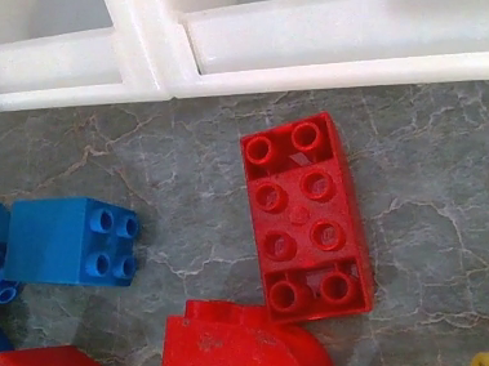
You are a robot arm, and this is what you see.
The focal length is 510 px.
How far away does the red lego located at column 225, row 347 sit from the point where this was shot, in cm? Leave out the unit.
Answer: 14.8
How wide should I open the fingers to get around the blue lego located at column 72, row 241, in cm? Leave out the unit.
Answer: 3.1
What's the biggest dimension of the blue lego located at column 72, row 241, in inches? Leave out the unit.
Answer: 1.9
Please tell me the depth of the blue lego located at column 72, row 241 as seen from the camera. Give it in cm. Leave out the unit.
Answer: 18.3
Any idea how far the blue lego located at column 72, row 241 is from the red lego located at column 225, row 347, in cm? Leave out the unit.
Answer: 7.0
